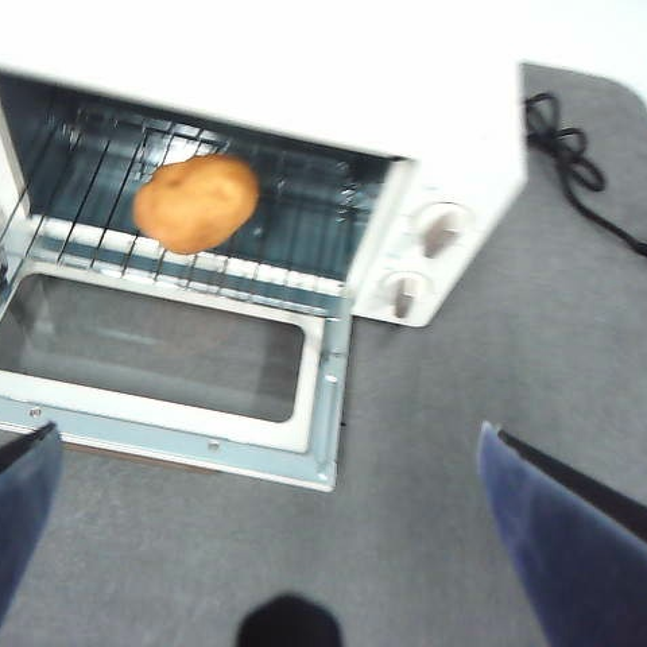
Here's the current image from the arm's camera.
How long would a straight line from the oven @ (243, 68) to the potato @ (196, 202) be? Answer in inches. Just the number.
Answer:
3.5
Before I pick it up, is the potato wider than 5 inches? (yes/no)
Answer:
No
Checking: how far is the potato from my camera right now? Answer in inches. Just the number.
Answer:
15.9
Roughly how long would you say the potato is? Answer in inches. Just the number.
Answer:
3.5
